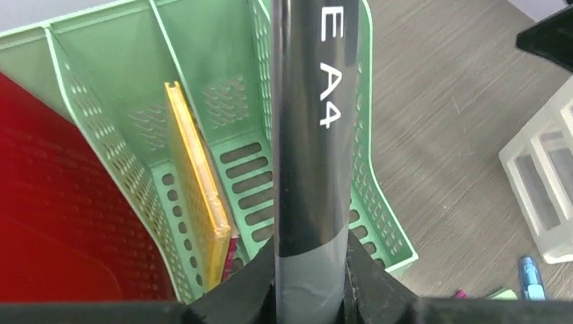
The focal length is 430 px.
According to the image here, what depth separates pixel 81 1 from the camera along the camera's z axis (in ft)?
1.74

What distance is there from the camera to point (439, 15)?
0.72 m

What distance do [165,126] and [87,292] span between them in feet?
0.68

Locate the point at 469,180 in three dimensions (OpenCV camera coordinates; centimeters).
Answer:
(25.6, 2.6, 58.4)

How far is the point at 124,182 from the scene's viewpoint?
0.39 m

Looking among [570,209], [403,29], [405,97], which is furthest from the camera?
[403,29]

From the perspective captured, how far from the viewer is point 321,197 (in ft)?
0.23

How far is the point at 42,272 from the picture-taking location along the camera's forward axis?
0.34 meters

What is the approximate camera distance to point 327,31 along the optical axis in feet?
0.21

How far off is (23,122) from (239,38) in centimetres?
20.8

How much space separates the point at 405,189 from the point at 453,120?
139 millimetres

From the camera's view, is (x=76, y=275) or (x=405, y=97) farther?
(x=405, y=97)

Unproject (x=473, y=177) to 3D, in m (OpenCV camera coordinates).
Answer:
(0.263, 0.022, 0.586)

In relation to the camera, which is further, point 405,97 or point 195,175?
point 405,97

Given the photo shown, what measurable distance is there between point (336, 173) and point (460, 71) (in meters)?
0.67

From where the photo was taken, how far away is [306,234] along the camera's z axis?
0.239ft

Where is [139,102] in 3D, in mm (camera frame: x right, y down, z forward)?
(-149, -60, 458)

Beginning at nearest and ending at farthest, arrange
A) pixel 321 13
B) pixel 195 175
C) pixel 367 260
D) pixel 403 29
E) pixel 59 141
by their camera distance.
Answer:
1. pixel 321 13
2. pixel 367 260
3. pixel 195 175
4. pixel 59 141
5. pixel 403 29

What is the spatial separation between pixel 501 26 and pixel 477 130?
216mm

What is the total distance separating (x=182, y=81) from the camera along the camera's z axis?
36.0 centimetres

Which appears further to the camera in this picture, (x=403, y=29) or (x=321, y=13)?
(x=403, y=29)

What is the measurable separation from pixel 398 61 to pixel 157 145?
0.38m

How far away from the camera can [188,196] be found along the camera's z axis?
478 mm
